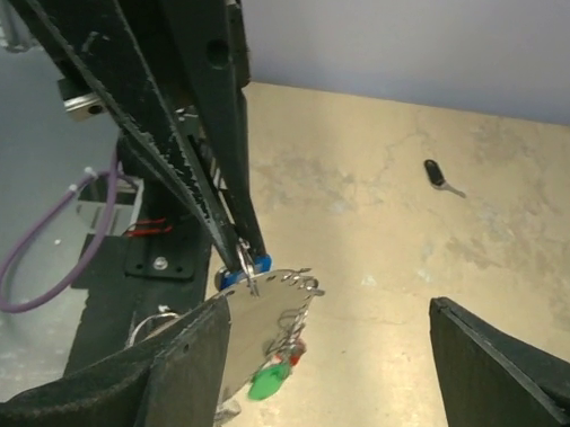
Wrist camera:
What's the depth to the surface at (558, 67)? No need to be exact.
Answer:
75 cm
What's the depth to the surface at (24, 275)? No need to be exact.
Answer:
52 cm
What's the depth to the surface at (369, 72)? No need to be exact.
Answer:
77 cm
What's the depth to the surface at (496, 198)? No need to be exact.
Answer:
67 cm
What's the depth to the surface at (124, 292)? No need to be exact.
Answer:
52 cm
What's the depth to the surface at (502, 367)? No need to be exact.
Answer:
8 cm
